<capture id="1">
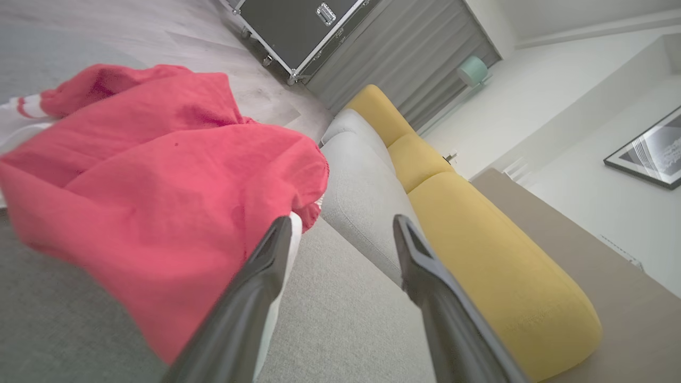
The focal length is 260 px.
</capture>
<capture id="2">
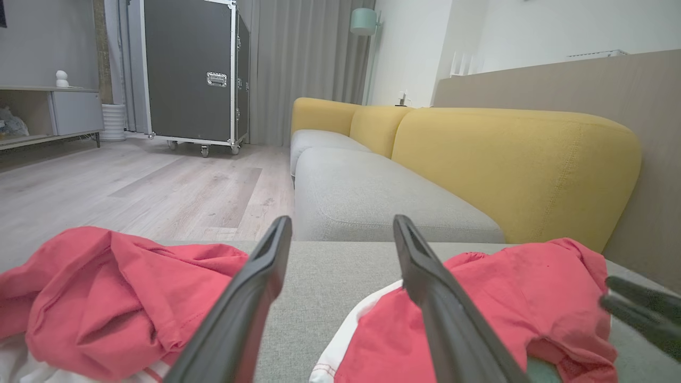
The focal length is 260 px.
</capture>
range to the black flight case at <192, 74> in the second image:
2.11 metres
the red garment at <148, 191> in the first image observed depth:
0.12 metres
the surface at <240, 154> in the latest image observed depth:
2.67 metres
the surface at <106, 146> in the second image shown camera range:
2.27 metres
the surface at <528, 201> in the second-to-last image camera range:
1.37 metres
